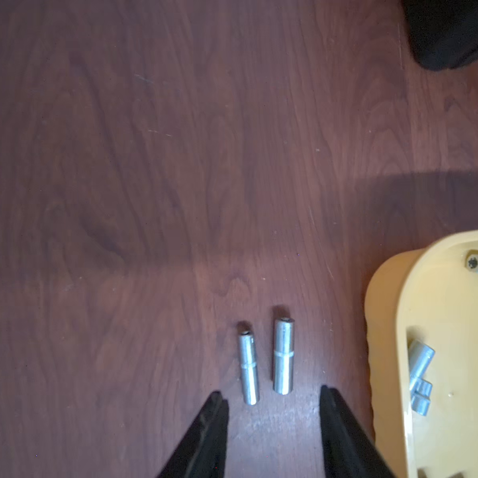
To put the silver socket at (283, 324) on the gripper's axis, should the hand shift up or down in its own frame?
down

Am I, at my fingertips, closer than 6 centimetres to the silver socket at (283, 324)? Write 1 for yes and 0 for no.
0

